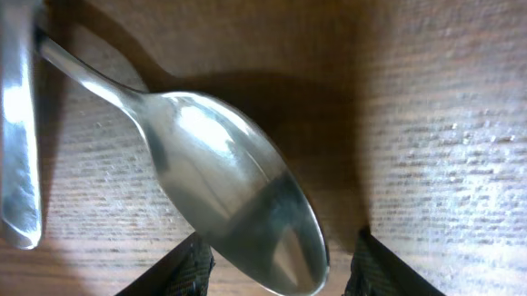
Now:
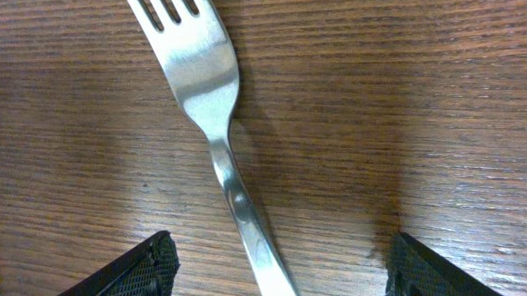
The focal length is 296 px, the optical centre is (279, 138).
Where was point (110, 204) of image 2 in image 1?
out of view
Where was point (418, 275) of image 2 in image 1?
on the gripper
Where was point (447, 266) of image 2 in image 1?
on the gripper
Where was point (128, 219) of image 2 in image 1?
out of view
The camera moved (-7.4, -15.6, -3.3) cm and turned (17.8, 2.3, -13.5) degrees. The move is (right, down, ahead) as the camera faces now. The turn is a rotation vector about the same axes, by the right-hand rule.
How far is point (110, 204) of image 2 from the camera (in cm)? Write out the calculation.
Same point in image 1: out of view, so can't triangulate
Depth ≈ 11.9 cm
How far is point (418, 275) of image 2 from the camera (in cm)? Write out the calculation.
Same point in image 1: it moves with the camera, so can't triangulate
Depth ≈ 7.4 cm
